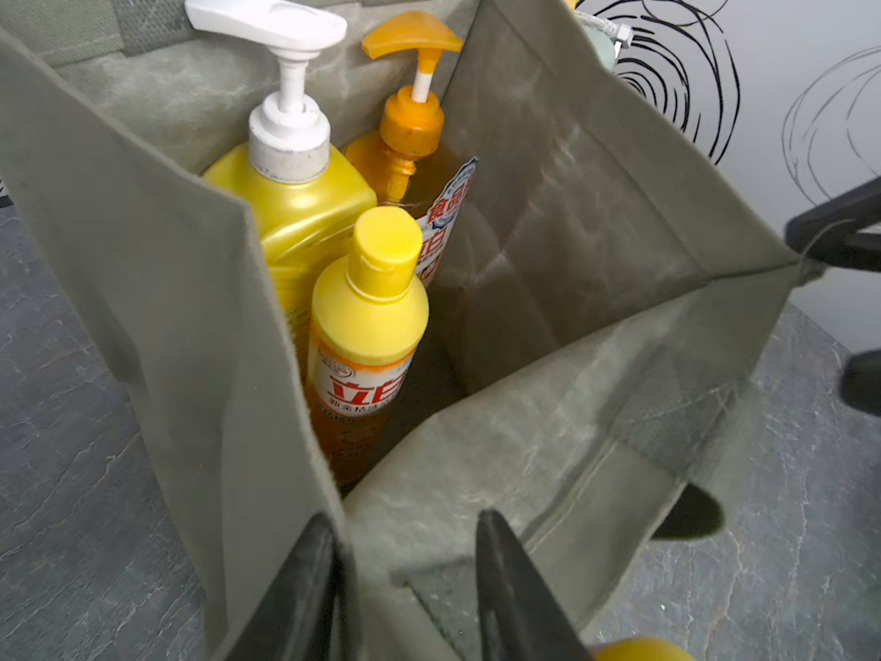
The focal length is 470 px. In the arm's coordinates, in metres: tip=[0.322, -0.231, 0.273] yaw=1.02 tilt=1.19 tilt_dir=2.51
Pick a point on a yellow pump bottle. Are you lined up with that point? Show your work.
Yellow pump bottle: at (285, 172)
Where the gripper would land if lowered vertically: (368, 573)
Gap right in the image: about -0.045 m
Gap up in the image: about 0.136 m
Image right, in the arm's axes = (cos(yaw), sin(yaw)) = (cos(1.02), sin(1.02)) = (0.523, 0.852)
Image up, in the arm's axes = (-sin(yaw), cos(yaw)) = (-0.852, 0.523)
Move = gap right * image right + gap up * image up = -0.045 * (0.523, 0.852) + 0.136 * (-0.852, 0.523) = (-0.139, 0.033) m
New position = tip + move = (0.322, -0.231) + (-0.139, 0.033) = (0.183, -0.198) m
Distance to move = sqrt((-0.139)^2 + 0.033^2) = 0.143 m
Lined up (within 0.02 m)? 0.143 >= 0.02, so no
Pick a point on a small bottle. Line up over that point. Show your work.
Small bottle: at (369, 299)
Where the gripper would land if lowered vertically: (368, 573)
Gap right in the image: about -0.004 m
Gap up in the image: about 0.092 m
Image right, in the arm's axes = (cos(yaw), sin(yaw)) = (cos(1.02), sin(1.02)) = (0.523, 0.852)
Image up, in the arm's axes = (-sin(yaw), cos(yaw)) = (-0.852, 0.523)
Move = gap right * image right + gap up * image up = -0.004 * (0.523, 0.852) + 0.092 * (-0.852, 0.523) = (-0.080, 0.045) m
New position = tip + move = (0.322, -0.231) + (-0.080, 0.045) = (0.242, -0.186) m
Distance to move = sqrt((-0.080)^2 + 0.045^2) = 0.092 m
Already lined up (within 0.02 m)? 0.092 >= 0.02, so no
